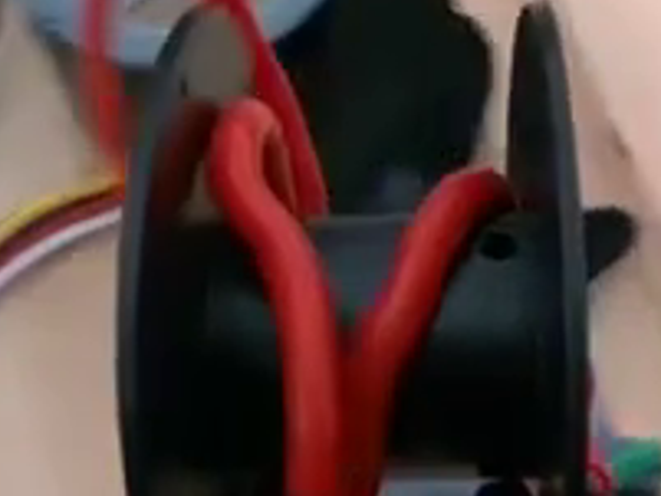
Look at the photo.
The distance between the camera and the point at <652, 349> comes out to 347 mm.
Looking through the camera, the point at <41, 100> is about 398 mm away.
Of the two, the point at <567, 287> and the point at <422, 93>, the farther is the point at <422, 93>.
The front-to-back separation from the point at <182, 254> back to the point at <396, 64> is 212 mm.
